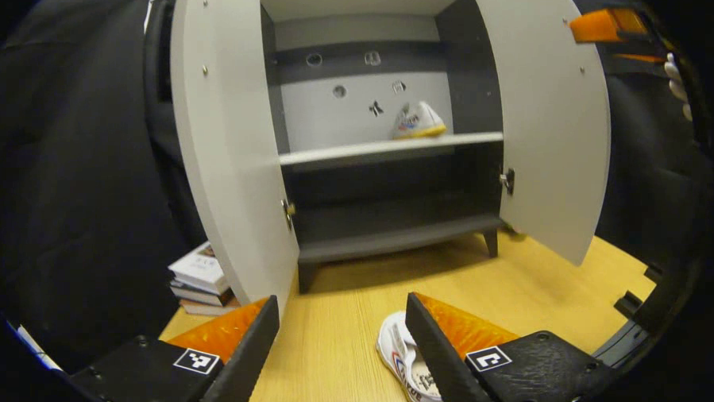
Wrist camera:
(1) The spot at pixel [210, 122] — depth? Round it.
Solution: Roughly 20 centimetres.
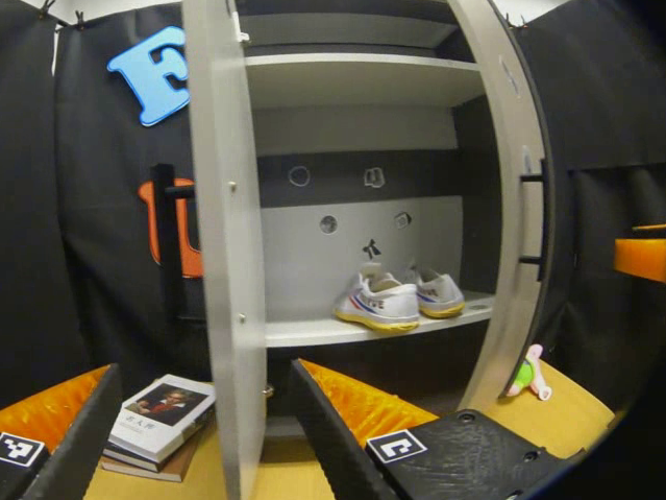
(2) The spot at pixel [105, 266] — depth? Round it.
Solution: Roughly 81 centimetres.
